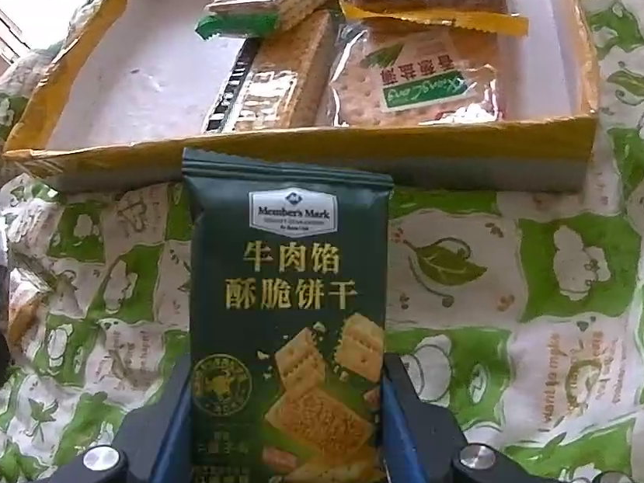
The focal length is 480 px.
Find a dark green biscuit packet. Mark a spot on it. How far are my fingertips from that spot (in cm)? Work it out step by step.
Where the fingertips would meet: at (292, 373), depth ~ 12.9 cm
Dark green biscuit packet: at (290, 341), depth ~ 10.3 cm
Forward = object depth - fingertip depth = 10.3 - 12.9 = -2.6 cm
Right of the fingertips ~ -0.1 cm
Down from the fingertips ~ -1.5 cm
Distance = sqrt(forward**2 + right**2 + down**2) = sqrt((-2.6)**2 + (-0.1)**2 + (-1.5)**2) = 3.0 cm
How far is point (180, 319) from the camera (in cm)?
18.8
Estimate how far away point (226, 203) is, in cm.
10.6
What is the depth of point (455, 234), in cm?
15.0
